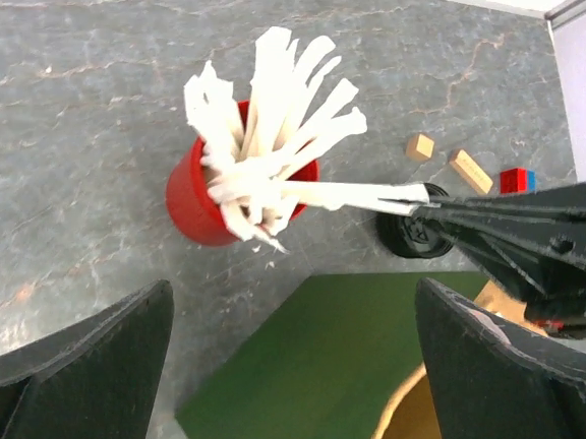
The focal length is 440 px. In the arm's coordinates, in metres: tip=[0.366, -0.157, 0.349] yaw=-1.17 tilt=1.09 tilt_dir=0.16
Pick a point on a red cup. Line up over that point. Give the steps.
Red cup: at (193, 210)
Spot straight below the gripper: (162, 302)
Gap right in the image ≈ 0.012 m
Gap up in the image ≈ 0.077 m
Image right, in the arm's axes = (cos(yaw), sin(yaw)) = (cos(-1.17), sin(-1.17)) = (0.390, -0.921)
Image up, in the arm's axes = (-sin(yaw), cos(yaw)) = (0.921, 0.390)
Move = gap right × image right + gap up × image up = 0.012 × (0.390, -0.921) + 0.077 × (0.921, 0.390) = (0.076, 0.019) m
Target = tip + move = (0.366, -0.157) + (0.076, 0.019) = (0.442, -0.138) m
Length of the move = √(0.076² + 0.019²) = 0.078 m
Lined up to begin with (within 0.02 m)? 0.078 ≥ 0.02, so no
